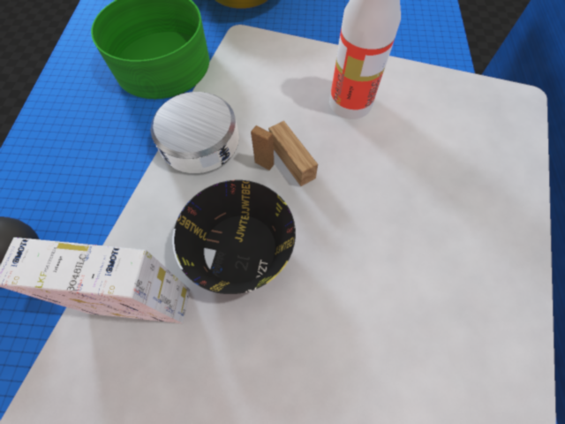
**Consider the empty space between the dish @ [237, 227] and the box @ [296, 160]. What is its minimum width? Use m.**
0.041 m

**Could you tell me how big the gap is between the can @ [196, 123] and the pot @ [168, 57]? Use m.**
0.033 m

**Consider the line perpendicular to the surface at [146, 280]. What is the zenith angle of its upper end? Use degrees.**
90 degrees

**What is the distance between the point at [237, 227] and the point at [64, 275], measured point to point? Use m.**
0.151 m

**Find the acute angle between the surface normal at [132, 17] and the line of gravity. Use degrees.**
89 degrees

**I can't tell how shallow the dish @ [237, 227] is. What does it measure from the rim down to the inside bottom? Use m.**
0.037 m

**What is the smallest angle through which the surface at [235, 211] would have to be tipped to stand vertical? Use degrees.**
25 degrees

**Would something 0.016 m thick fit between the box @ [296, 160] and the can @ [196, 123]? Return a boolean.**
True

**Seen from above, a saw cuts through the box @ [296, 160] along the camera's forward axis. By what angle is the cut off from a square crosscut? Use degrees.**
59 degrees

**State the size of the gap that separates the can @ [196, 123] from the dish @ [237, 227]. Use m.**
0.042 m

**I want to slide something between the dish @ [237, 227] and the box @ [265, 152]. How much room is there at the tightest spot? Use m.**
0.040 m

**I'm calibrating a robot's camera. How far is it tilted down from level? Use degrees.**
64 degrees

